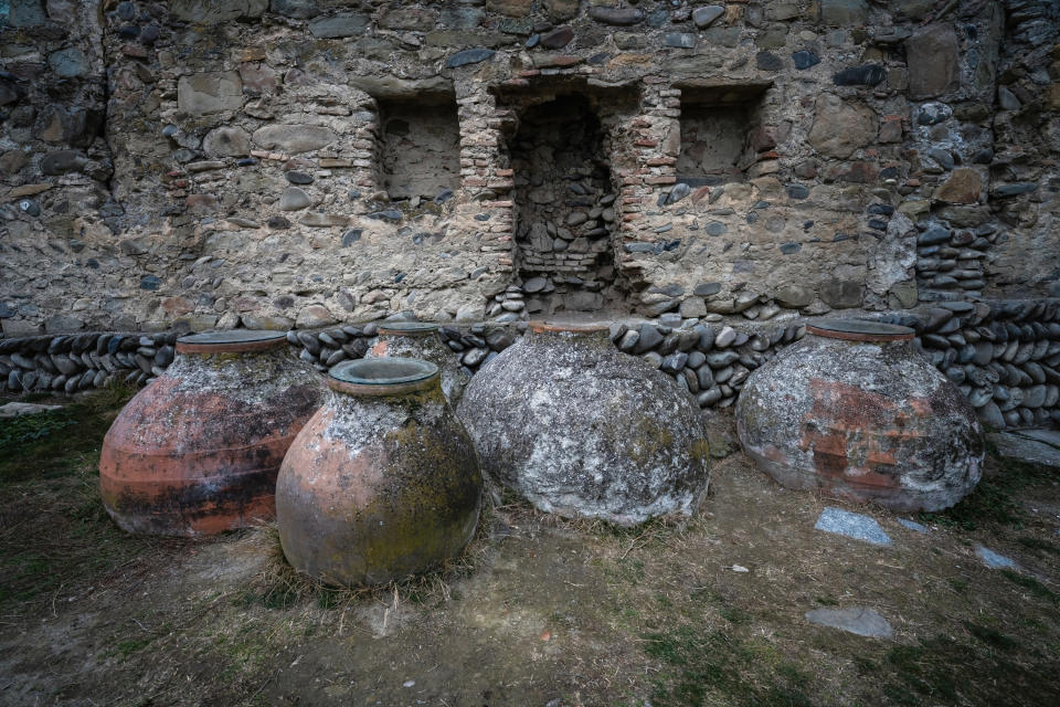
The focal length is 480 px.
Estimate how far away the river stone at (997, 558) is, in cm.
252.3
